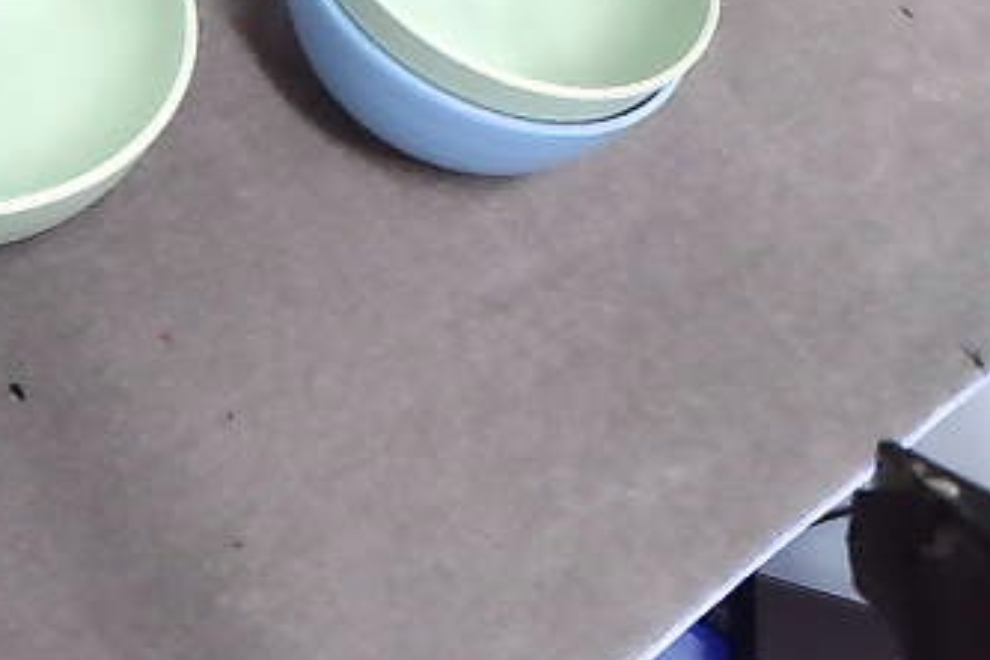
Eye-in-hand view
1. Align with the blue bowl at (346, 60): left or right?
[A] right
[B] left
[B]
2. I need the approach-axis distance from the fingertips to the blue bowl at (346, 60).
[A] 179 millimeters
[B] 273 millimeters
[B]
